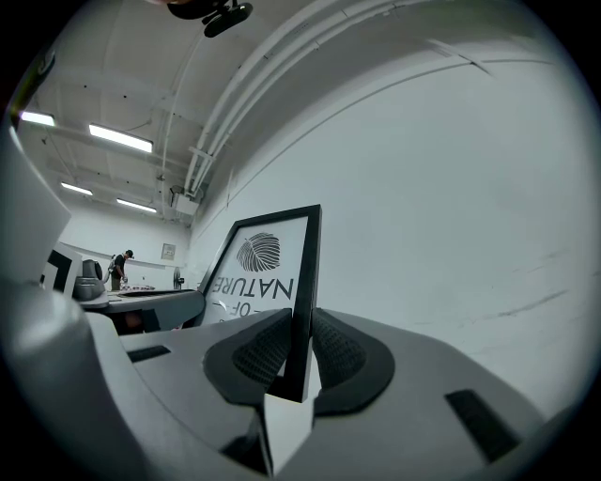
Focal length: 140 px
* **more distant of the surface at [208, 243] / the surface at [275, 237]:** the surface at [208, 243]
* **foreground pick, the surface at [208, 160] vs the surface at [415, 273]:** the surface at [415, 273]
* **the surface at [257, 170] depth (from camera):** 128.5 centimetres
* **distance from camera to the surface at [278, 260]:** 14.8 centimetres
